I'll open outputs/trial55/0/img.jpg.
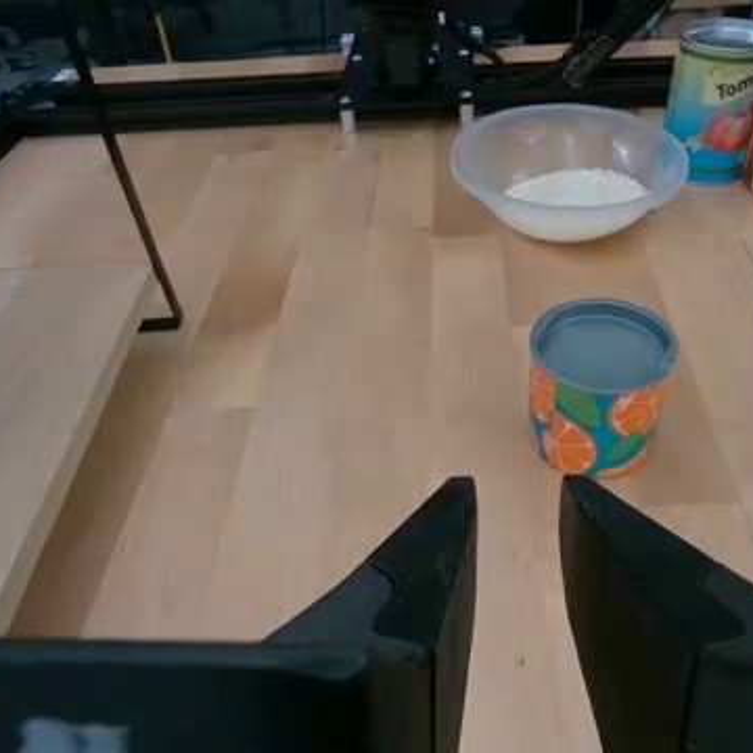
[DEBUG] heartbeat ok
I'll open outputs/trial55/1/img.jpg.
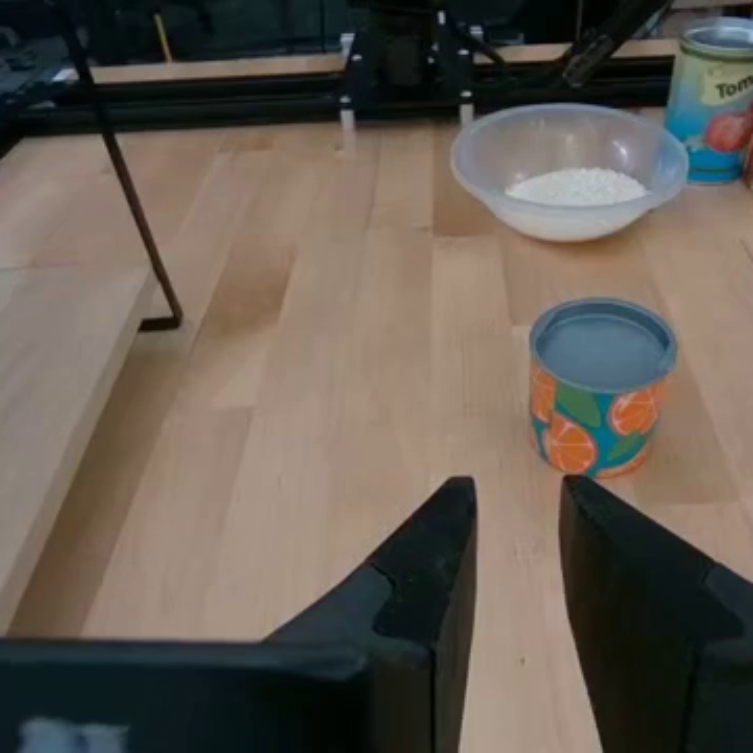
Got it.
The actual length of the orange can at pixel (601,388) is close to three inches.
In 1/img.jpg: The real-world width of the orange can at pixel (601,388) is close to two inches.
